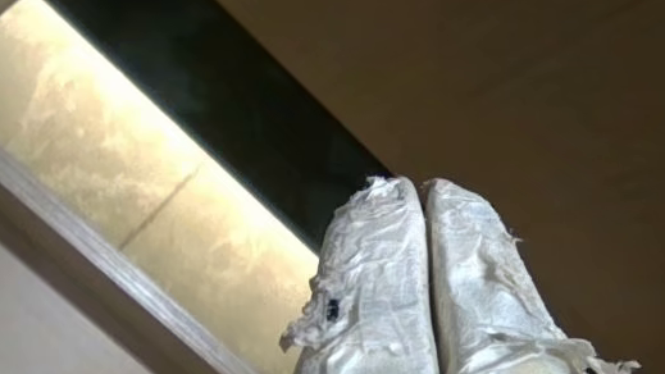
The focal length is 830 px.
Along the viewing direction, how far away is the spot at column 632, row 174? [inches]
Close to 15.5in.
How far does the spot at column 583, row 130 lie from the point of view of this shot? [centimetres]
It's about 39.5cm away.
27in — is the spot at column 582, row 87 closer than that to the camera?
yes
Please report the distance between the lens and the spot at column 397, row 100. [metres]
The spot at column 397, row 100 sits about 0.482m away.
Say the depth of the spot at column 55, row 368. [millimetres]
575mm, roughly.
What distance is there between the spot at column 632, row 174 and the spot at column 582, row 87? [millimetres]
Approximately 54mm.
